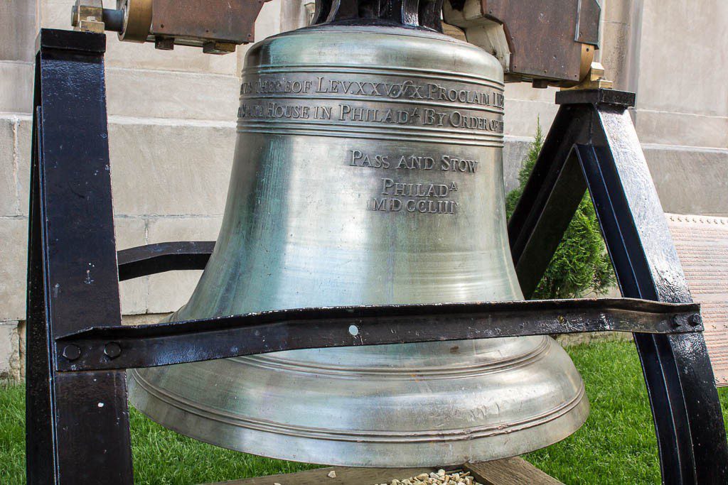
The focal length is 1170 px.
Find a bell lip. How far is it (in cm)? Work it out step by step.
Position in the image: (382, 449)
Edge pixels: (131, 402), (575, 431)
Span in the image = sqrt((575 - 131)^2 + (431 - 402)^2) = 445 px
Physical span: about 104.2 cm
Depth = focal length * physical span / span in the image = 1170 * 104.2 / 445 = 274.0 cm
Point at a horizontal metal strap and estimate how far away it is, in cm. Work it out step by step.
Position in the image: (361, 329)
Edge pixels: (60, 346), (697, 307)
Span in the image = sqrt((697 - 60)^2 + (346 - 307)^2) = 638 px
Physical span: about 141.2 cm
Depth = focal length * physical span / span in the image = 1170 * 141.2 / 638 = 258.9 cm
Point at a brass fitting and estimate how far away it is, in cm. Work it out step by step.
Position in the image: (593, 79)
Edge pixels: (563, 90), (603, 76)
Span in the image = sqrt((603 - 563)^2 + (90 - 76)^2) = 42 px
Physical span: about 12.9 cm
Depth = focal length * physical span / span in the image = 1170 * 12.9 / 42 = 359.4 cm
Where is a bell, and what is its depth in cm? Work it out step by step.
Position in the image: (369, 237)
Edge pixels: (362, 26), (372, 466)
Span in the image = sqrt((372 - 362)^2 + (466 - 26)^2) = 440 px
Physical span: about 109.9 cm
Depth = focal length * physical span / span in the image = 1170 * 109.9 / 440 = 292.2 cm
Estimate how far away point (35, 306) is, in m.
3.18
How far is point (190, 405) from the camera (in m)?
2.83
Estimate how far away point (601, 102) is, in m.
3.45
